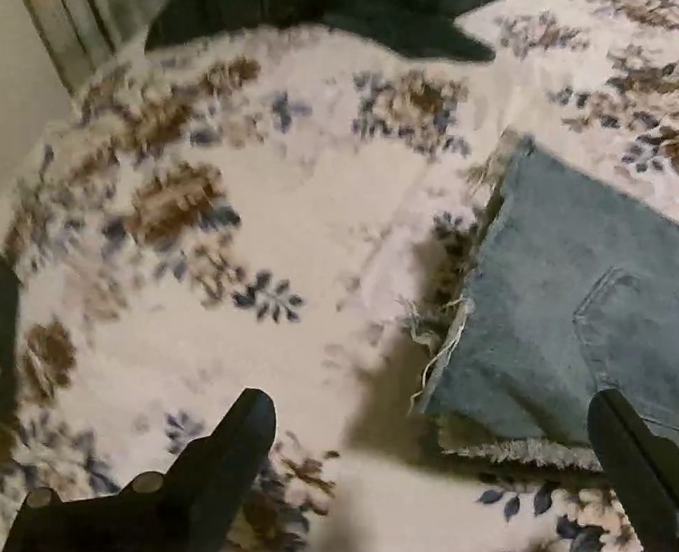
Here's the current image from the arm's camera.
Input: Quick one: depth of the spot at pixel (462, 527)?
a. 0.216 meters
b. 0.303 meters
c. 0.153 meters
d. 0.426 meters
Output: b. 0.303 meters
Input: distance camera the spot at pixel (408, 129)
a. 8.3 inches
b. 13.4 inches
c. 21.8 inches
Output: c. 21.8 inches
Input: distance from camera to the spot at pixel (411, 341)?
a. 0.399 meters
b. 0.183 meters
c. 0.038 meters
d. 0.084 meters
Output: a. 0.399 meters
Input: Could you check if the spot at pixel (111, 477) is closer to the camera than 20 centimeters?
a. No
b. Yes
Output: a. No
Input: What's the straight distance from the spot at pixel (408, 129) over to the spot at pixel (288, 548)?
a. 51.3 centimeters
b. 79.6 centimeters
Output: a. 51.3 centimeters
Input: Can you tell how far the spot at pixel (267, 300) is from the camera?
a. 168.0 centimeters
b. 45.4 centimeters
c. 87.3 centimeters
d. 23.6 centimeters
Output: b. 45.4 centimeters
